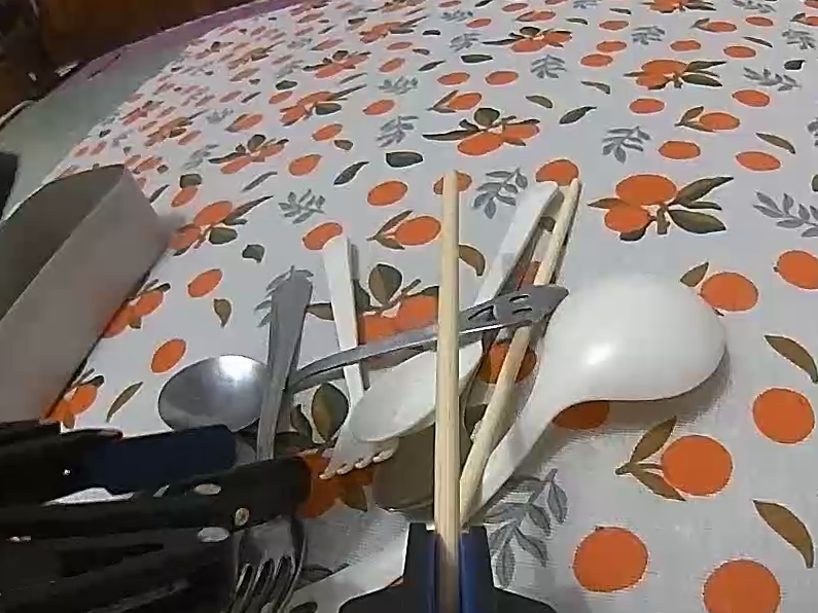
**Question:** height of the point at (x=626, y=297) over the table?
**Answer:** 0.03 m

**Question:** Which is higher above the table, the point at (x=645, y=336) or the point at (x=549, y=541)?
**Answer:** the point at (x=645, y=336)

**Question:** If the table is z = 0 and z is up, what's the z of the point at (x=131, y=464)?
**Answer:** 0.04 m

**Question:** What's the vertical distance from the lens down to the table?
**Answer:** 0.17 m

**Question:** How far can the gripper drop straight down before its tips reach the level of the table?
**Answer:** 0.05 m

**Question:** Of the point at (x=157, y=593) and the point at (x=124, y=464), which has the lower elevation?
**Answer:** the point at (x=124, y=464)

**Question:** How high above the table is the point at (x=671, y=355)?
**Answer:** 0.03 m

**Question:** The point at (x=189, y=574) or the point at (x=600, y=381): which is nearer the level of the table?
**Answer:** the point at (x=600, y=381)

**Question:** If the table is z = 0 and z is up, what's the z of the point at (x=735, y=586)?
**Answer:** 0.00 m

